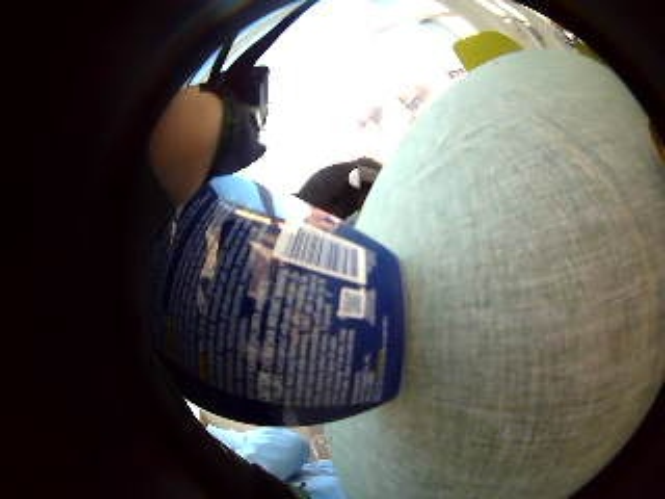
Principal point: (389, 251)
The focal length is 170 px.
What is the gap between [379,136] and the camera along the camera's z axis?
124.08 inches

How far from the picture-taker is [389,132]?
335.8 centimetres
